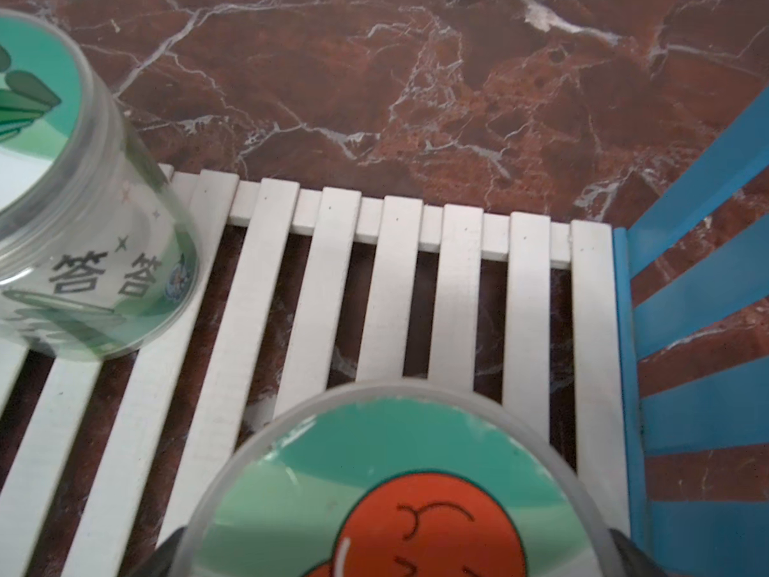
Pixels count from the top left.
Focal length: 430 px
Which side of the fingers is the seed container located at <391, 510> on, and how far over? Compared with the fingertips, the seed container located at <391, 510> sits off to the side by 0.001 metres left.
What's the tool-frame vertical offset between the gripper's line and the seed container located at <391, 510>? The vertical component of the seed container located at <391, 510>'s offset from the gripper axis, in the wrist image, is 0.026 metres up.
